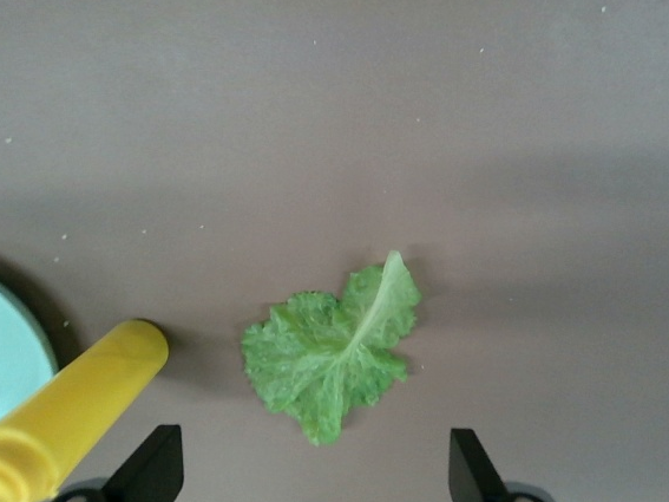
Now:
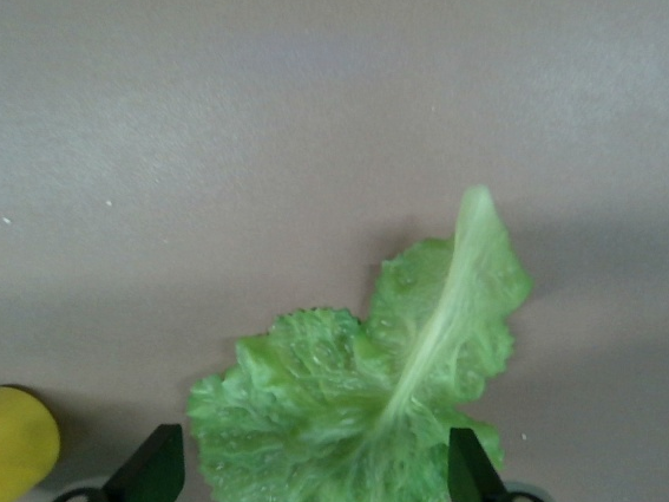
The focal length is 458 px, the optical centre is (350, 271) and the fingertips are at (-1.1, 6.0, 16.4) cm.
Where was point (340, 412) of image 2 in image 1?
[323, 348]
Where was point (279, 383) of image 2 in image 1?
[292, 331]
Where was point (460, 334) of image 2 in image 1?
[385, 316]
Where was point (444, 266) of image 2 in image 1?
[378, 283]
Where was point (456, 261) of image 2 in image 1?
[382, 284]
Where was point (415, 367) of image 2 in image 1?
[362, 330]
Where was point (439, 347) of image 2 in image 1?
[374, 322]
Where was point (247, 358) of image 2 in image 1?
[276, 317]
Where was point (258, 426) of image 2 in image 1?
[279, 351]
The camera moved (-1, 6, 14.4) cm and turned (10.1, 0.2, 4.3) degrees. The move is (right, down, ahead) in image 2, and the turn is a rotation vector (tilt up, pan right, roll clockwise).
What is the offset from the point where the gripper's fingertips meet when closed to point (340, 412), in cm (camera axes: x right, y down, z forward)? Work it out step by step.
Match in image 1: (323, 348)
Lens distortion: small, but the shift is too small to rely on once the turn is undone
Depth ≈ 17.0 cm
Right of the camera = (x - centre x) * depth / focal length = (340 - 350) * 17.0 / 458 = -0.4 cm
Down from the camera = (y - centre y) * depth / focal length = (412 - 271) * 17.0 / 458 = 5.2 cm
From the fingertips = (right, down, depth) - fingertips = (-0.4, 5.2, 17.0) - (-1.1, 6.0, 16.4) = (0.7, -0.8, 0.6) cm
Would closing now pinch that exact spot? maybe
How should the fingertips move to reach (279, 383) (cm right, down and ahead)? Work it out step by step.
Match in image 1: (292, 331)
Lens distortion: small
Corrected for the turn = (292, 331) rotated by (-10.1, -0.2, -4.3) degrees = (296, 420)
Disparity in y = 420 - 383 = 37 px
Pixels from centre = 420 - 271 = 149 px
Depth = (focal length * move down - pixels from centre * move ahead) / disparity = (458 * 6 - 149 * 14.4) / 37 = (2748 - 2145.6) / 37 = 602.4 / 37 = 16.3 cm
Right of the camera = (x - centre x) * depth / focal length = (279 - 350) * 16.3 / 458 = -2.5 cm
Down from the camera = (y - centre y) * depth / focal length = (383 - 271) * 16.3 / 458 = 4.0 cm
From the fingertips = (right, down, depth) - fingertips = (-2.5, 4.0, 16.3) - (-1.1, 6.0, 16.4) = (-1.4, -2.0, -0.1) cm
Would closing now pinch that exact spot? no
